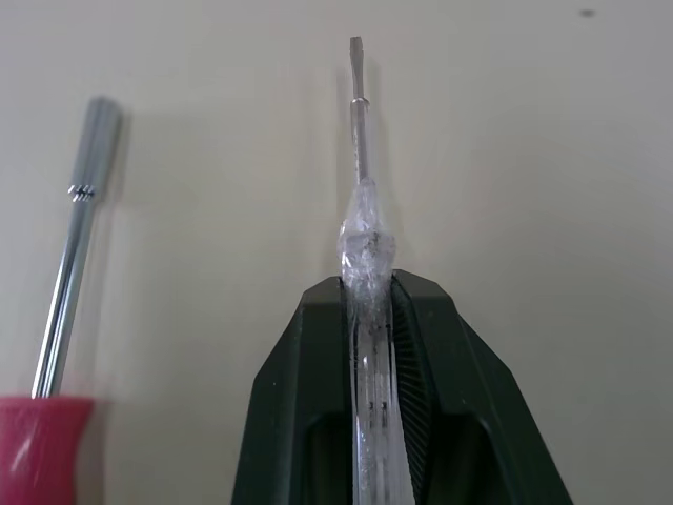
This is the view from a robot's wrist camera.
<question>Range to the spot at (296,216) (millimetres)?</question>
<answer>118</answer>
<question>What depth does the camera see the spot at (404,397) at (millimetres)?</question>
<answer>74</answer>
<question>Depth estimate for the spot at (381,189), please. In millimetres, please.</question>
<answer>115</answer>
